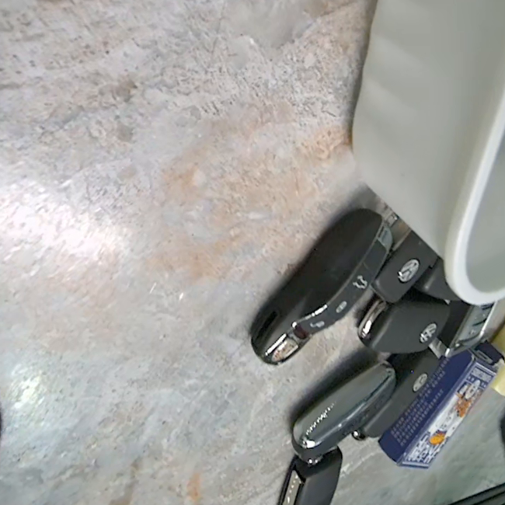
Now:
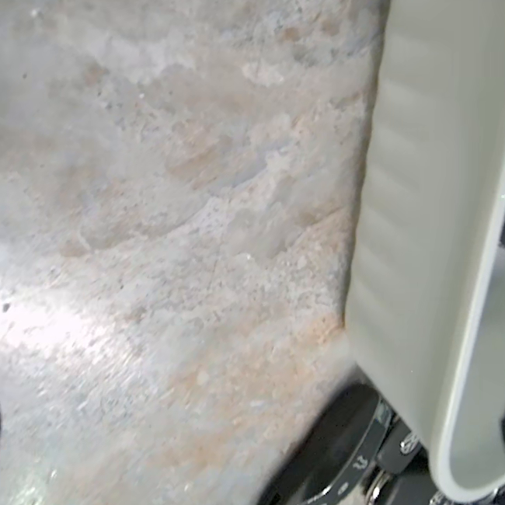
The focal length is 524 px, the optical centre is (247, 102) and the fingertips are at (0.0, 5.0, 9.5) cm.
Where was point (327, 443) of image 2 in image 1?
[327, 263]
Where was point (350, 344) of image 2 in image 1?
[357, 161]
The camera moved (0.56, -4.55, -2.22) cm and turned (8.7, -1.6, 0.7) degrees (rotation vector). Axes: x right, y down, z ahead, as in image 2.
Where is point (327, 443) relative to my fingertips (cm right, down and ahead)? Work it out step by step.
In image 1: (327, 263)
Lens distortion: small, but non-square pixels can throw off triangulation
Estimated depth ~ 23.5 cm
Right of the camera ~ 3.6 cm
Down from the camera ~ 14.3 cm
Offset = (right, down, depth) - fingertips = (3.6, 14.3, 23.5) - (0.0, 5.0, 9.5) = (3.6, 9.3, 14.0) cm
Between the fingers? no
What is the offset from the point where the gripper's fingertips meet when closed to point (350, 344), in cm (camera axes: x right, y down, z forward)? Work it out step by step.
In image 1: (357, 161)
Lens distortion: small, but non-square pixels can throw off triangulation
Estimated depth ~ 22.5 cm
Right of the camera ~ 4.5 cm
Down from the camera ~ 9.7 cm
Offset = (right, down, depth) - fingertips = (4.5, 9.7, 22.5) - (0.0, 5.0, 9.5) = (4.5, 4.7, 13.0) cm
Between the fingers? no
